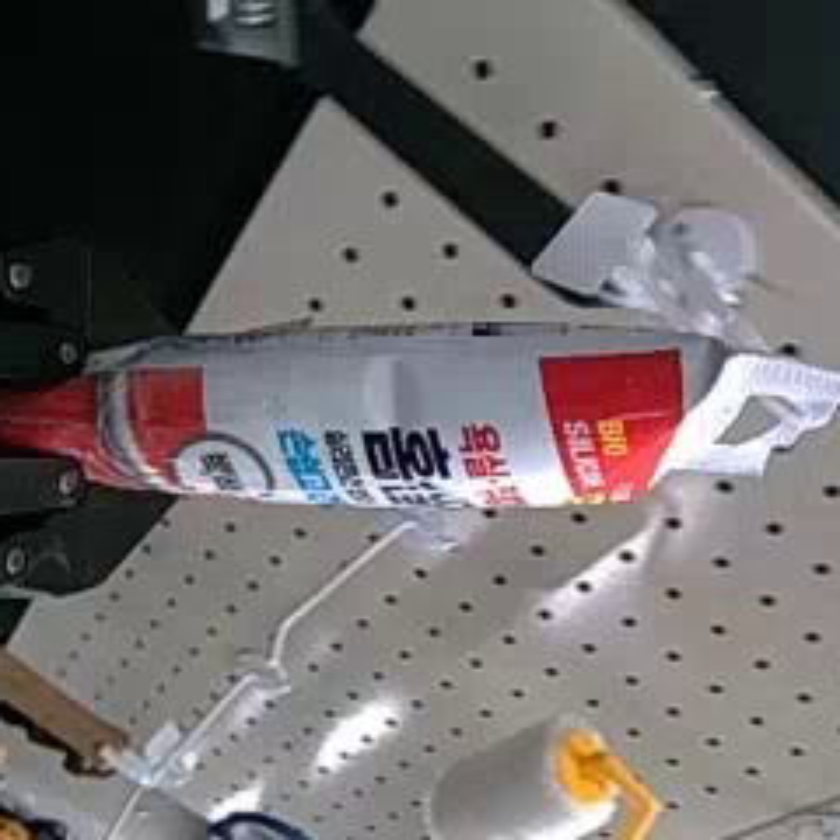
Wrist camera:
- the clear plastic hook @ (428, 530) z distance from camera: 14.1 inches
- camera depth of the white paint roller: 10.9 inches
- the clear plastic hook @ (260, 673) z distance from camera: 17.9 inches
